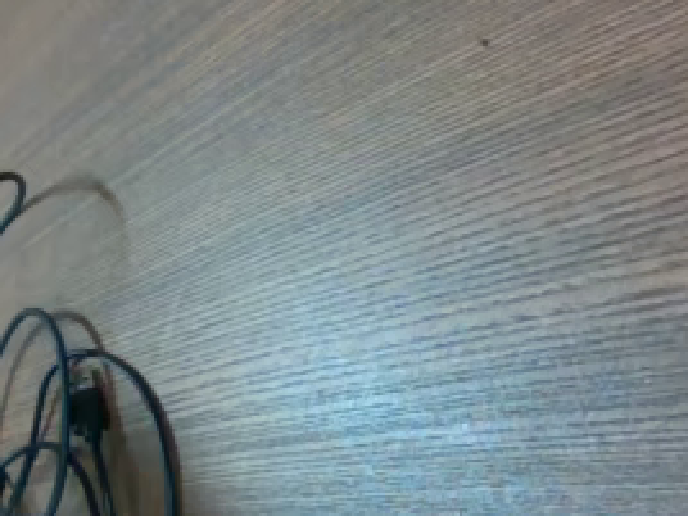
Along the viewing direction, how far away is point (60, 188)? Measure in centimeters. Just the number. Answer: 38.5
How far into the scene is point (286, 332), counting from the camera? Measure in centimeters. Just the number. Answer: 26.8
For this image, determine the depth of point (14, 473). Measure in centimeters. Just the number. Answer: 36.8
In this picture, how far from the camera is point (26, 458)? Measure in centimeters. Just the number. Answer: 35.8
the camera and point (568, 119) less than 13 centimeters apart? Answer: No.
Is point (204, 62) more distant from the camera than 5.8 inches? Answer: Yes.
